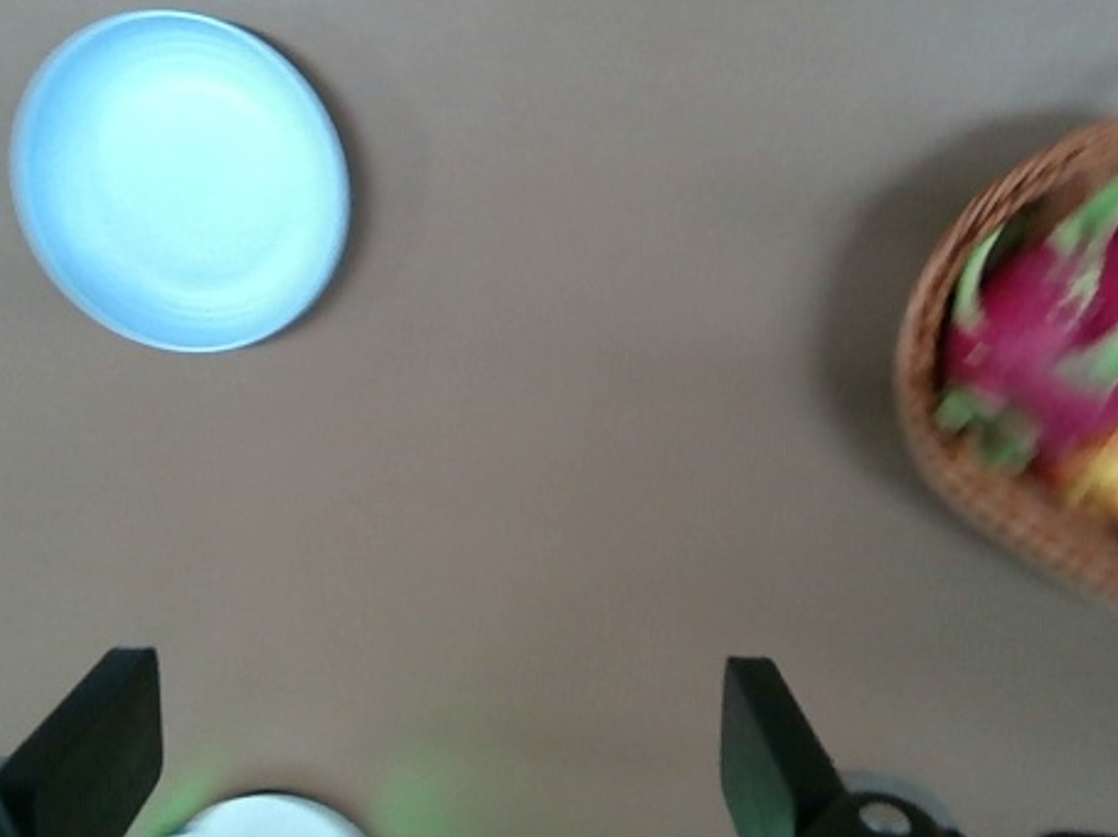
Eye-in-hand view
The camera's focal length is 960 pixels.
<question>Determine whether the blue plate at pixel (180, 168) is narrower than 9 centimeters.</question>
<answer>No.</answer>
